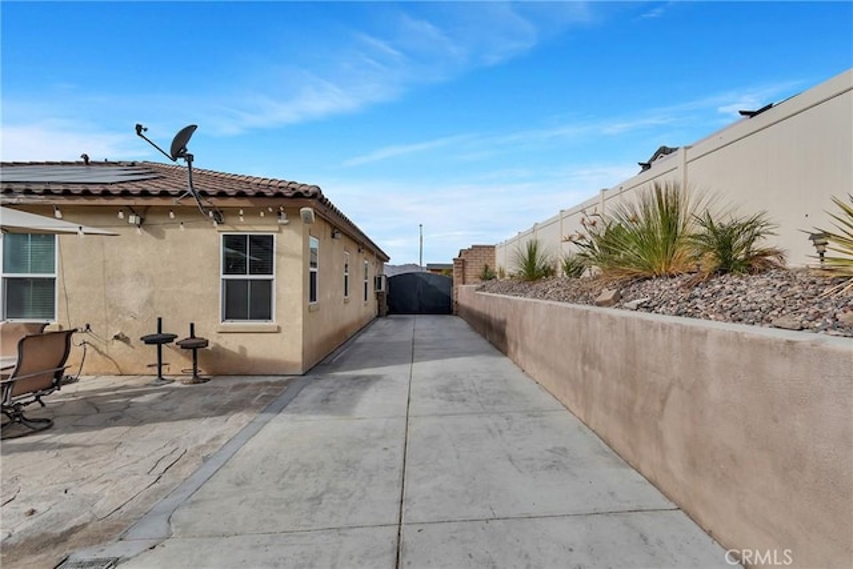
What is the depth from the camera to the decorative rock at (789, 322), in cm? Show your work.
Edges: (771, 322), (802, 327)
Real size parallel to the image plane ~ 20.7 cm
Size in the image = sqrt((802 - 771)**2 + (327 - 322)**2) = 31 px
Focal length ~ 420 px
Distance = focal length * real size / size in the image = 420 * 20.7 / 31 = 280.5 cm
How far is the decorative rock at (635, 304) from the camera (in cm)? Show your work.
Edges: (622, 307), (649, 301)
Real size parallel to the image plane ~ 31.0 cm
Size in the image = sqrt((649 - 622)**2 + (307 - 301)**2) = 28 px
Distance = focal length * real size / size in the image = 420 * 31.0 / 28 = 465.0 cm
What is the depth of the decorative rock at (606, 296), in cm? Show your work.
Edges: (595, 299), (621, 297)
Real size parallel to the image plane ~ 34.5 cm
Size in the image = sqrt((621 - 595)**2 + (299 - 297)**2) = 26 px
Distance = focal length * real size / size in the image = 420 * 34.5 / 26 = 557.3 cm
